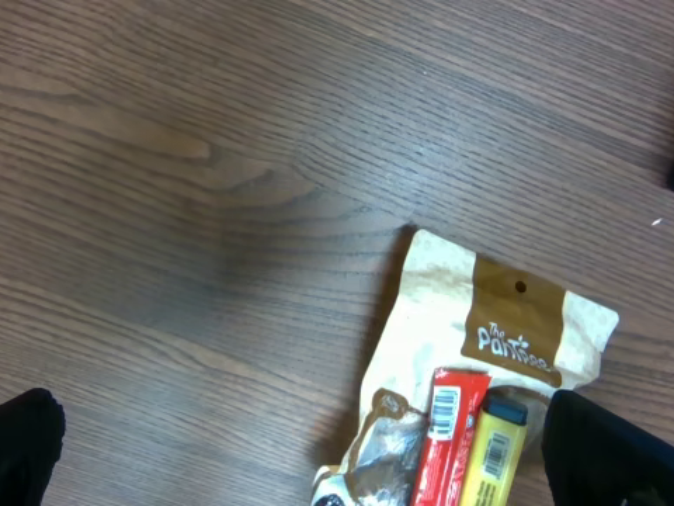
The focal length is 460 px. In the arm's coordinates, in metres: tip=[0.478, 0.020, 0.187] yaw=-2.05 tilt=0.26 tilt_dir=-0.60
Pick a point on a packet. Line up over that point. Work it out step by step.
Packet: at (483, 318)
Spot straight below the gripper: (283, 247)
Offset right in the picture ~ 0.116 m
Offset up in the picture ~ -0.035 m
Picture right, in the arm's axes = (cos(yaw), sin(yaw)) = (cos(-2.05), sin(-2.05)) = (-0.461, -0.887)
Picture up, in the arm's axes = (-sin(yaw), cos(yaw)) = (0.887, -0.461)
Move = offset right * picture right + offset up * picture up = 0.116 * (-0.461, -0.887) + (-0.035) * (0.887, -0.461) = (-0.085, -0.087) m
Target = tip + move = (0.478, 0.020) + (-0.085, -0.087) = (0.393, -0.067) m
Distance to move = sqrt((-0.085)**2 + (-0.087)**2) = 0.122 m
Already lined up (within 0.02 m)? 0.122 >= 0.02, so no
